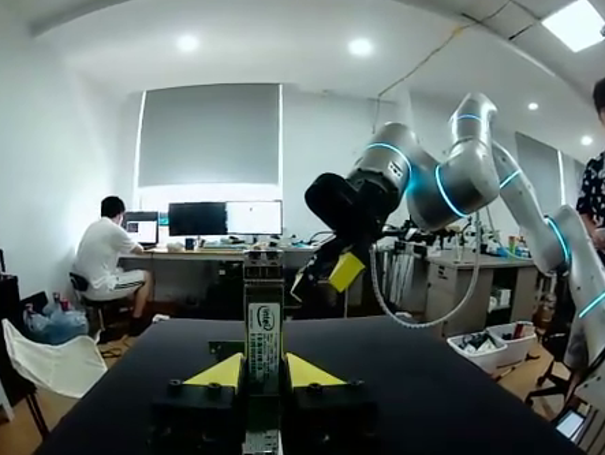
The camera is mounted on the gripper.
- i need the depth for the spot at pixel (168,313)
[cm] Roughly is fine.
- Approximately 262 cm
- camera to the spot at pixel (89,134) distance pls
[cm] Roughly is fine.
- Approximately 231 cm
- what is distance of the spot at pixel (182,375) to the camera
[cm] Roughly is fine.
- Approximately 41 cm
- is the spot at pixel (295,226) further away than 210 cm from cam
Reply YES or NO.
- YES
